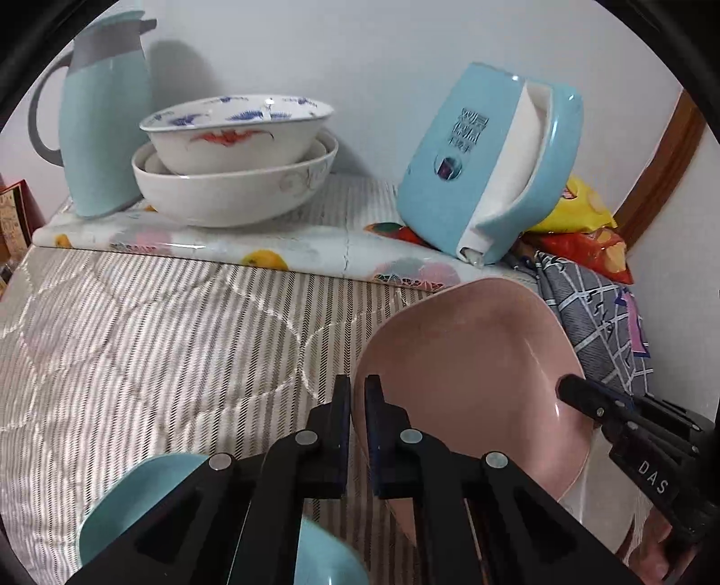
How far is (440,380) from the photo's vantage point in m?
0.156

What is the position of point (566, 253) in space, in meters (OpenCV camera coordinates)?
(0.284, -0.080, 0.286)

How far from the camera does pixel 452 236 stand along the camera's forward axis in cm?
24.4

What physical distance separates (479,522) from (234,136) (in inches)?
8.84

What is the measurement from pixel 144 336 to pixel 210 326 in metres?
0.055

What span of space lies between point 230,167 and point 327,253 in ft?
0.326

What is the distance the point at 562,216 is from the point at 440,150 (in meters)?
0.201

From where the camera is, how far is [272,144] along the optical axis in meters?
0.162

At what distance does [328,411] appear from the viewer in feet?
0.305

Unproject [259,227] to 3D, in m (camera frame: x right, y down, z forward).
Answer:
(-0.082, -0.073, 0.219)

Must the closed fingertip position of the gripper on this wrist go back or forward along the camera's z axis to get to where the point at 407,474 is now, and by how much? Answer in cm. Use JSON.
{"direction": "back", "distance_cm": 6.3}

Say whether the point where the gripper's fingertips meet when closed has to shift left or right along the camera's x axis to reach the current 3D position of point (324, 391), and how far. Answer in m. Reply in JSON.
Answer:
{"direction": "left", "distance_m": 0.020}

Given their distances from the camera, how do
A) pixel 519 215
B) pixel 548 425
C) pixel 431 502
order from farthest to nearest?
pixel 519 215, pixel 548 425, pixel 431 502

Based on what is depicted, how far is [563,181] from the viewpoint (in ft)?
0.443

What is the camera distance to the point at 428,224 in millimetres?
256

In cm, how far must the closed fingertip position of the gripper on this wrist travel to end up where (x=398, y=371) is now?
3.0

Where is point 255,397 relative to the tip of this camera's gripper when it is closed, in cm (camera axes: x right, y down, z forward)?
(-6.2, 1.8, 2.9)

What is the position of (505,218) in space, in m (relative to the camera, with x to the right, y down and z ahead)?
(0.113, -0.071, 0.179)

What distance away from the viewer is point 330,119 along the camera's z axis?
28.0cm

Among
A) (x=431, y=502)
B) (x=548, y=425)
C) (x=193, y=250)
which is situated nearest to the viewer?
(x=431, y=502)

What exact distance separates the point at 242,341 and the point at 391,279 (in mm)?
124

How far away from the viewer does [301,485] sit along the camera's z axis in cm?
6.5

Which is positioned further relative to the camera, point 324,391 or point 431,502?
point 324,391

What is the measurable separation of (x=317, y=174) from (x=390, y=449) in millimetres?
195

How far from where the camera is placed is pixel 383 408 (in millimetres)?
94

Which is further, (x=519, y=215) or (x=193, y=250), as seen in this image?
(x=193, y=250)

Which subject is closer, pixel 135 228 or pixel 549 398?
pixel 549 398
